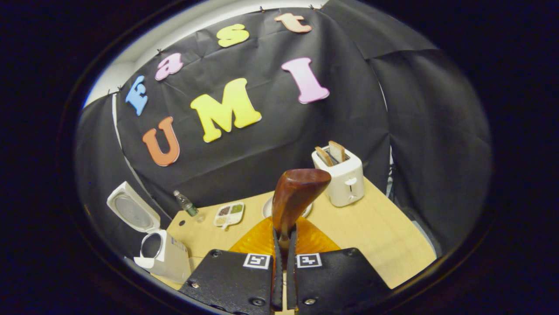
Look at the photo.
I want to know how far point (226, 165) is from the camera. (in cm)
About 75.7 centimetres from the camera.

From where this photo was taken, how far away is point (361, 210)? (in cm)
The depth is 37.5 centimetres.

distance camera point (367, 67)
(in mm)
Point (367, 67) sits about 560 millimetres away.

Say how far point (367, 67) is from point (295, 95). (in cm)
It comes to 55.7 centimetres.

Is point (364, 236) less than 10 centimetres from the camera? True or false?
False.

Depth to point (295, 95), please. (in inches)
25.8 inches from the camera.

